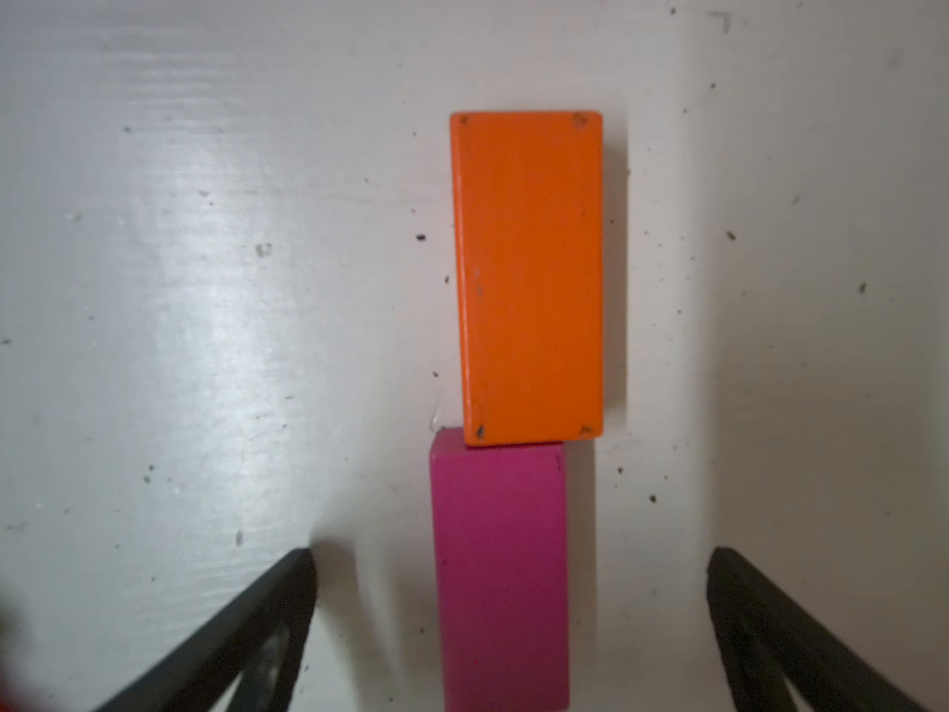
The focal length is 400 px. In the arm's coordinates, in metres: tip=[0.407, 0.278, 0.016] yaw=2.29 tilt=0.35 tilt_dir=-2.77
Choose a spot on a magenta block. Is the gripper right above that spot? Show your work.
Magenta block: at (500, 572)
Spot straight below the gripper: (509, 576)
Error right in the picture ~ -0.003 m
Error up in the picture ~ 0.005 m
Picture right, in the arm's axes = (cos(yaw), sin(yaw)) = (cos(2.29), sin(2.29)) = (-0.659, 0.752)
Picture up, in the arm's axes = (-sin(yaw), cos(yaw)) = (-0.752, -0.659)
Move = error right * picture right + error up * picture up = -0.003 * (-0.659, 0.752) + 0.005 * (-0.752, -0.659) = (-0.002, -0.006) m
Target = tip + move = (0.407, 0.278) + (-0.002, -0.006) = (0.405, 0.272) m
Distance to move = sqrt((-0.002)**2 + (-0.006)**2) = 0.006 m
Lined up (within 0.02 m)? 0.006 < 0.02, so yes
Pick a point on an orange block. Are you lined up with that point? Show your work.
Orange block: at (528, 277)
Spot straight below the gripper: (509, 576)
Error right in the picture ~ 0.003 m
Error up in the picture ~ 0.065 m
Picture right, in the arm's axes = (cos(yaw), sin(yaw)) = (cos(2.29), sin(2.29)) = (-0.659, 0.752)
Picture up, in the arm's axes = (-sin(yaw), cos(yaw)) = (-0.752, -0.659)
Move = error right * picture right + error up * picture up = 0.003 * (-0.659, 0.752) + 0.065 * (-0.752, -0.659) = (-0.051, -0.041) m
Target = tip + move = (0.407, 0.278) + (-0.051, -0.041) = (0.356, 0.237) m
Distance to move = sqrt((-0.051)**2 + (-0.041)**2) = 0.065 m
Lined up (within 0.02 m)? 0.065 >= 0.02, so no
